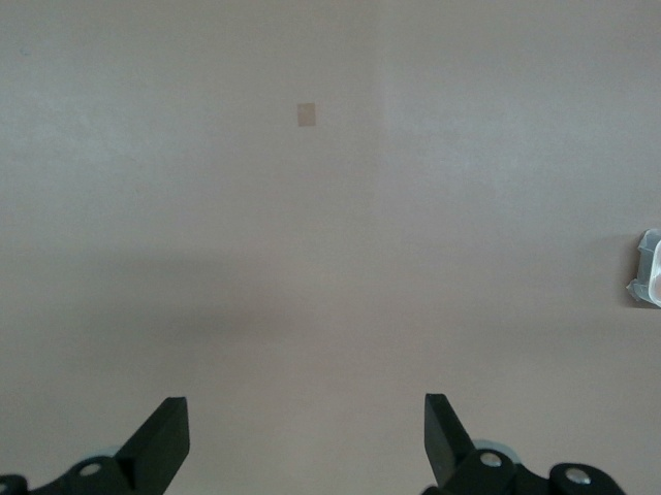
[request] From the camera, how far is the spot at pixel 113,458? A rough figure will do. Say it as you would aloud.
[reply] one hundred twelve millimetres
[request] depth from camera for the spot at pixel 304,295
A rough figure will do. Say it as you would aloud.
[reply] five hundred sixty-two millimetres
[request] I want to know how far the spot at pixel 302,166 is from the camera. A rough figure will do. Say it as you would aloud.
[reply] five hundred thirty-six millimetres
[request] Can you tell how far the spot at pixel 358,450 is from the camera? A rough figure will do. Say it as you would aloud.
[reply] five hundred ninety-eight millimetres
